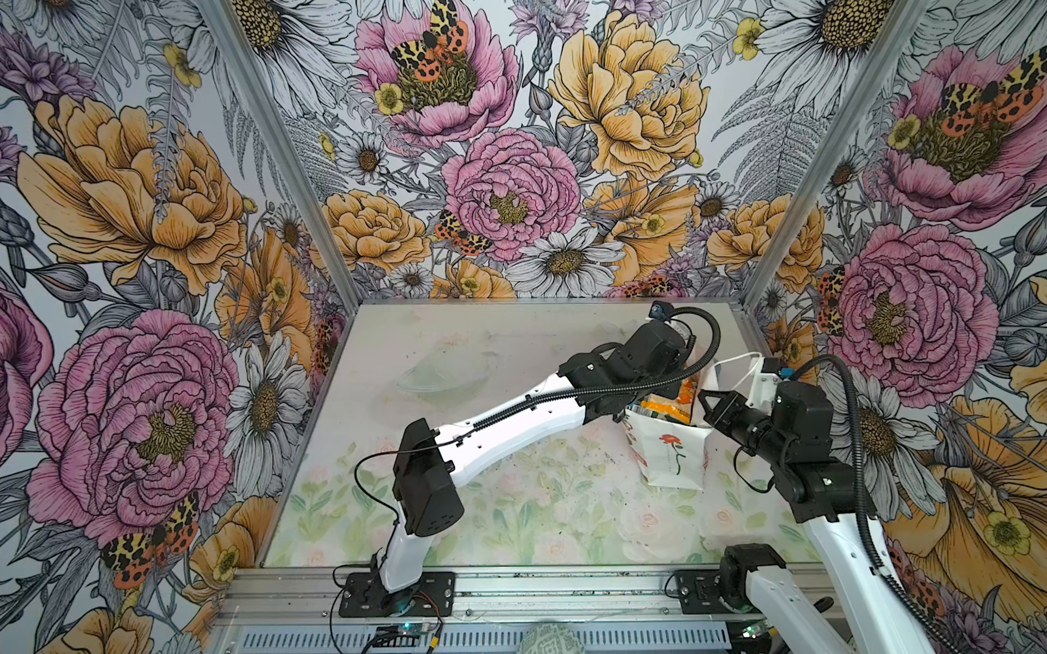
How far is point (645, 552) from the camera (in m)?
0.808
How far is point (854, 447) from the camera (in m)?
0.460
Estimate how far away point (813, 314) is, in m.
1.008
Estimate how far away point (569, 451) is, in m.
0.937
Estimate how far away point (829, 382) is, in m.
0.955
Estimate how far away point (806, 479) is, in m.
0.499
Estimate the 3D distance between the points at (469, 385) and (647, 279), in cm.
61.1
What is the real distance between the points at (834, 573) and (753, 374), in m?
0.286
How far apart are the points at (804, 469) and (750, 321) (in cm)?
84.8
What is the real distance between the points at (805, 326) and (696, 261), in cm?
32.1
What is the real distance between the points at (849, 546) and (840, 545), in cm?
0.8
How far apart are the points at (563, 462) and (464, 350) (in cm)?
40.5
